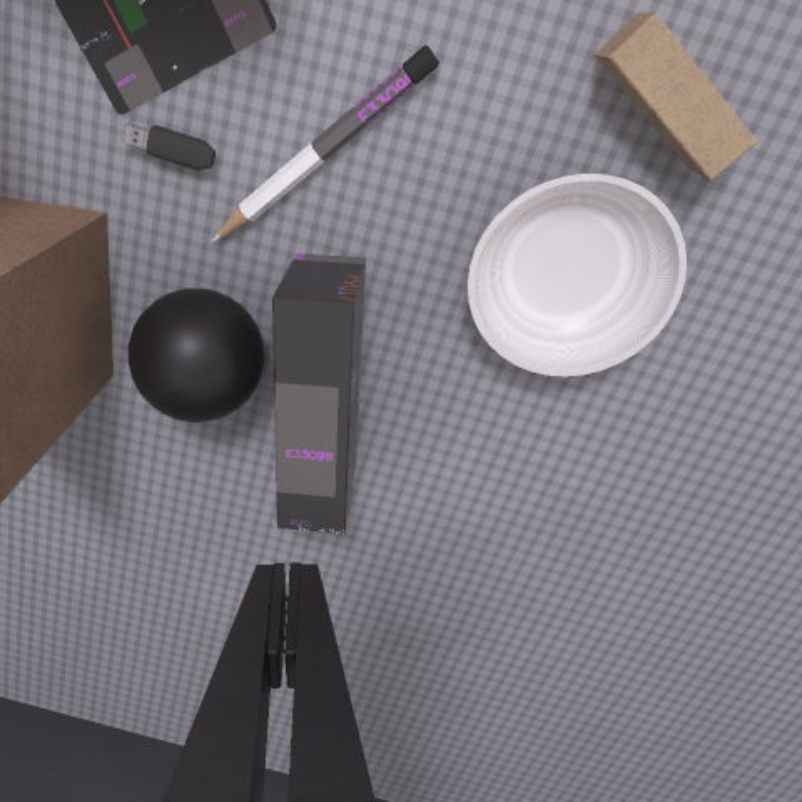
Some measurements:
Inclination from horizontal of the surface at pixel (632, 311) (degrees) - 50 degrees
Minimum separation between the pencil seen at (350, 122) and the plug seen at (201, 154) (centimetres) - 2.1cm
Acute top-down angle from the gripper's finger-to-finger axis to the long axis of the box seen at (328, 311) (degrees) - 88 degrees
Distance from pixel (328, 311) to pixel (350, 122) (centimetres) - 8.8cm
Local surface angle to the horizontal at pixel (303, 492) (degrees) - 0 degrees
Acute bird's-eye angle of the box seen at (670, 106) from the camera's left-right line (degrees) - 45 degrees
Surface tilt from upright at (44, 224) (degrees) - 0 degrees
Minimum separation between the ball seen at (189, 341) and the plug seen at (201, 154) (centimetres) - 5.5cm
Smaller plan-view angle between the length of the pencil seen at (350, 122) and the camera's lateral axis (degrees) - 36 degrees
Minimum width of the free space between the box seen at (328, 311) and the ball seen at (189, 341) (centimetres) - 1.2cm
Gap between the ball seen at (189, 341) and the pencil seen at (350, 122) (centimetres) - 2.3cm
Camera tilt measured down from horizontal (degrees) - 62 degrees
